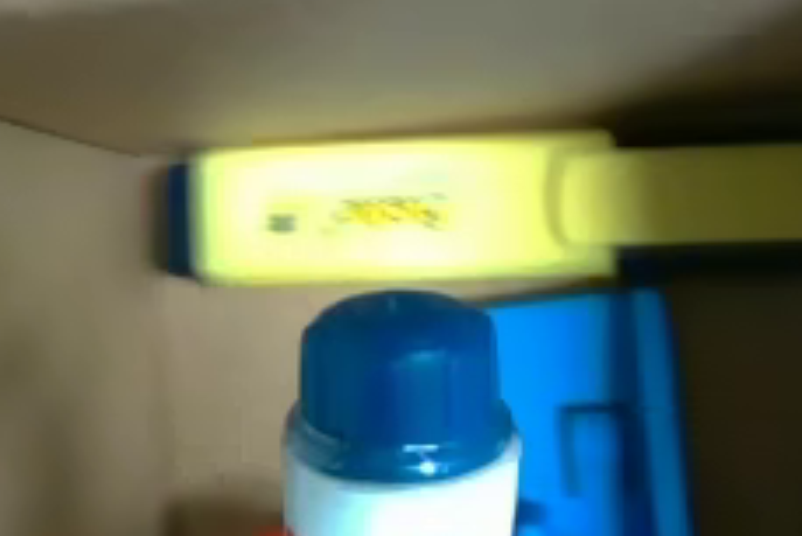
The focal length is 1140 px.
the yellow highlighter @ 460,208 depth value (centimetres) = 19.8
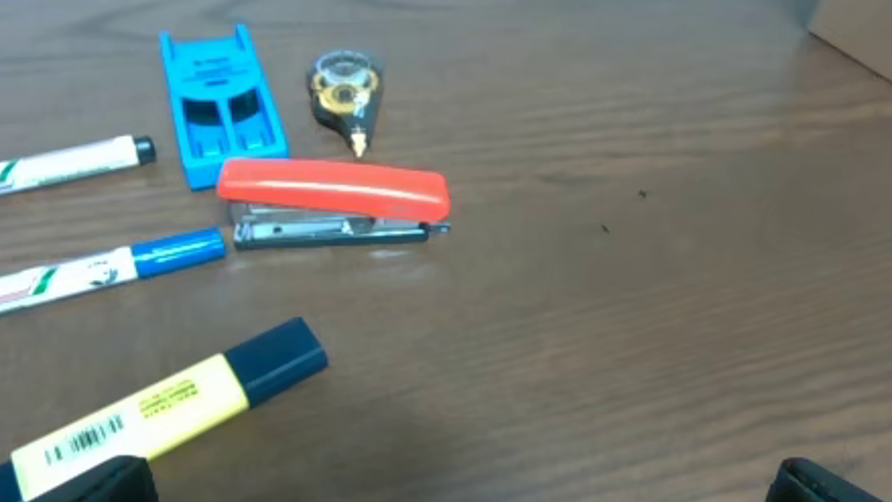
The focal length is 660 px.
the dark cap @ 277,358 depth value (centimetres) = 25.2
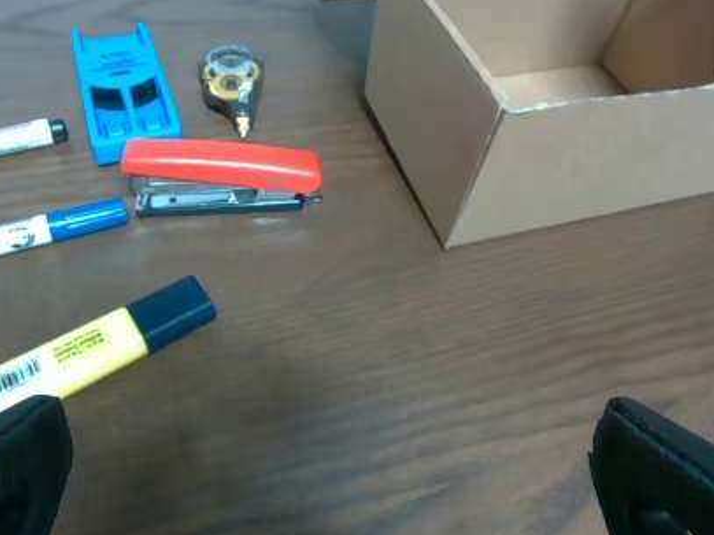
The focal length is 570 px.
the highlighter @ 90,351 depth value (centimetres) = 23.6
